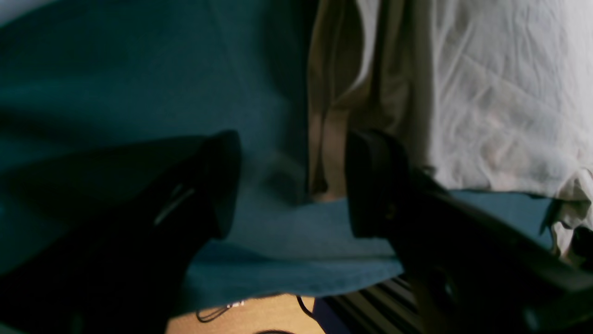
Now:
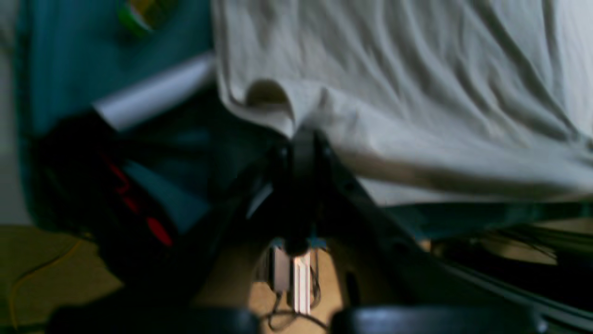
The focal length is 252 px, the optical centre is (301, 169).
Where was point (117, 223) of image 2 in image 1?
moved
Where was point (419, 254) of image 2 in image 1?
on the gripper
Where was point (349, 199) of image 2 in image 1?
on the gripper
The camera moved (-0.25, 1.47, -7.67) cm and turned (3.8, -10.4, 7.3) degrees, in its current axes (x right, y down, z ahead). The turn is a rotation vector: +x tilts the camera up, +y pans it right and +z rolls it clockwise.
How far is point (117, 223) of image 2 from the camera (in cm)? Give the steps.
Same point in image 1: it moved, so can't triangulate
Estimated depth ≈ 13.3 cm
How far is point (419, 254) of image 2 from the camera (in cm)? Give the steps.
Same point in image 1: it moves with the camera, so can't triangulate
Estimated depth ≈ 6.0 cm
